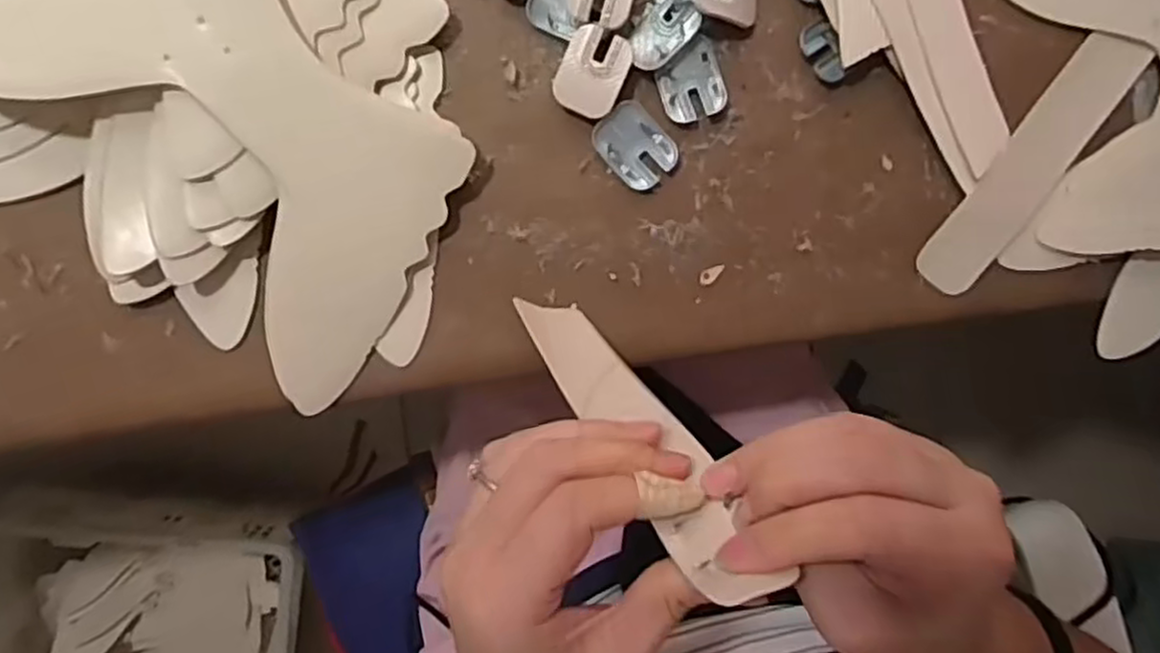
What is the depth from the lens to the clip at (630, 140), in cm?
36.4
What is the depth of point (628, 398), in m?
0.291
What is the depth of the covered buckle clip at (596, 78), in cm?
35.6
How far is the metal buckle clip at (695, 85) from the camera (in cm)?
36.3
